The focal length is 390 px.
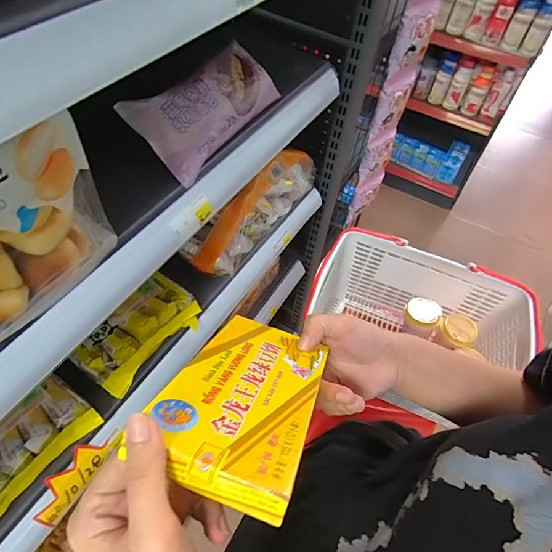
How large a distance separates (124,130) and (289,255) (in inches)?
25.19

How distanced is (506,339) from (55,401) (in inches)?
33.93

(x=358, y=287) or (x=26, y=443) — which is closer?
(x=26, y=443)

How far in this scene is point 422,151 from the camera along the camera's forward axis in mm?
1849

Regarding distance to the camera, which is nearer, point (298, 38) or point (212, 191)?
point (212, 191)

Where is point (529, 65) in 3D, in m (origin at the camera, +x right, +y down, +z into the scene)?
(0.930, -0.772, 1.447)

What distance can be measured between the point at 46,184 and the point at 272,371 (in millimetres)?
205

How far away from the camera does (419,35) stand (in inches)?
28.86

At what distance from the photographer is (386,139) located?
0.932 metres

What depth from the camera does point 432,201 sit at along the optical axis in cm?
199.1

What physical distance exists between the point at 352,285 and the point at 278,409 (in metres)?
0.801

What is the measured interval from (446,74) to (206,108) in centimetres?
147.6

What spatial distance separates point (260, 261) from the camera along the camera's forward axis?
0.734 meters

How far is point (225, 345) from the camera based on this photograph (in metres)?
0.290

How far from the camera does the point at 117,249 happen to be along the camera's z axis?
0.388 meters

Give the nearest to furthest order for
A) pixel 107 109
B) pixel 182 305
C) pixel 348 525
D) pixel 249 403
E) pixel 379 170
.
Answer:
pixel 249 403 → pixel 348 525 → pixel 107 109 → pixel 182 305 → pixel 379 170

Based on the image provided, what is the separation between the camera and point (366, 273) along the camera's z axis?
38.14 inches

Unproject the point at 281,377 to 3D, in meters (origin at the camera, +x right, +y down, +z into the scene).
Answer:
(0.004, 0.069, 0.268)

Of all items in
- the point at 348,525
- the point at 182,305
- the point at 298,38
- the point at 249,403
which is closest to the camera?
the point at 249,403

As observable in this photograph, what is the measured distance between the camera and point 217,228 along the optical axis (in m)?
0.625

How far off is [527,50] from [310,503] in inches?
66.64

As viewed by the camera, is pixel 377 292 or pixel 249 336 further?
pixel 377 292

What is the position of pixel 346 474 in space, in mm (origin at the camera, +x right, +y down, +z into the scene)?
(65, 184, 365)
